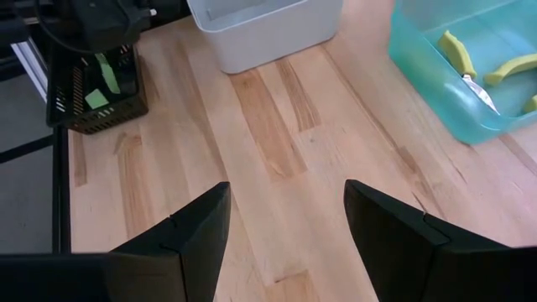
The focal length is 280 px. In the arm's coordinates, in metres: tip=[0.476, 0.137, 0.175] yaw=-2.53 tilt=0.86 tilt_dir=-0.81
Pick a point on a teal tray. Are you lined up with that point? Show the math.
Teal tray: pixel (492, 24)
Spot straight below the gripper: (310, 254)
Offset right in the picture ≈ 0.268 m
Offset up in the picture ≈ 0.288 m
Picture right, in the arm's axes = (cos(yaw), sin(yaw)) = (cos(-2.53), sin(-2.53)) = (-0.819, -0.574)
Picture up, in the arm's axes = (-sin(yaw), cos(yaw)) = (0.574, -0.819)
Move = offset right · picture right + offset up · picture up = 0.268 · (-0.819, -0.574) + 0.288 · (0.574, -0.819) = (-0.054, -0.390) m
Target = tip + move = (0.476, 0.137) + (-0.054, -0.390) = (0.422, -0.253) m
Length of the move = √((-0.054)² + (-0.390)²) = 0.394 m
Lined up (within 0.02 m)? 0.394 ≥ 0.02, so no
